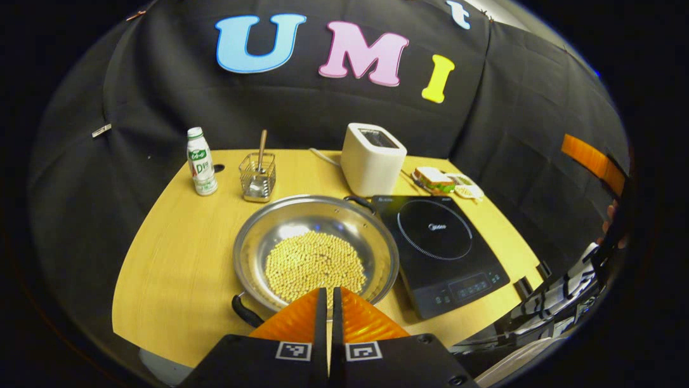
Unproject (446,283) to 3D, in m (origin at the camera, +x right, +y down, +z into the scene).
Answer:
(0.191, 0.185, 0.308)

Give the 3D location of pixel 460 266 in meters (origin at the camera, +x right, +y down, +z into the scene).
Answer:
(0.240, 0.165, 0.344)

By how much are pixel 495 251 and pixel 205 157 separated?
853 mm

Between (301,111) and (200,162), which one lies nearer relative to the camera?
(200,162)

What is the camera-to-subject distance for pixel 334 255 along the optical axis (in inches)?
14.60

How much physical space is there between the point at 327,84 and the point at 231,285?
31.83 inches

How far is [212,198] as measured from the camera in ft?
1.47

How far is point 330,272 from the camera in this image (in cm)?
33.8

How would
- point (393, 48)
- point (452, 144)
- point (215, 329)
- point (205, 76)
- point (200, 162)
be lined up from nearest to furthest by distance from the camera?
point (215, 329) < point (200, 162) < point (205, 76) < point (393, 48) < point (452, 144)

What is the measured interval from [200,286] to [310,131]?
2.472 ft

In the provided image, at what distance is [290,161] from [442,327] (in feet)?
2.26

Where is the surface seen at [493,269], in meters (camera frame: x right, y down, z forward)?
(0.346, 0.192, 0.343)

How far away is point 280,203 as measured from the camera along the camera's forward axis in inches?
14.86

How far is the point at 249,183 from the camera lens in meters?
0.46

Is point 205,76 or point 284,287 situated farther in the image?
point 205,76

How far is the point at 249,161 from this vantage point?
19.31 inches

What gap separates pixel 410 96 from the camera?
82.3cm

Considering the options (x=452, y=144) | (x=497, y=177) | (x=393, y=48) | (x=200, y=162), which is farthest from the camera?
(x=452, y=144)

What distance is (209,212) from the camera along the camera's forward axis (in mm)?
407

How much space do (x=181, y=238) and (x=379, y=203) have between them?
1.524 ft

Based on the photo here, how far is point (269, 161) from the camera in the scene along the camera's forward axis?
505mm

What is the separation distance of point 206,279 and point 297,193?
0.34 metres

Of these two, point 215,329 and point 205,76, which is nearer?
point 215,329
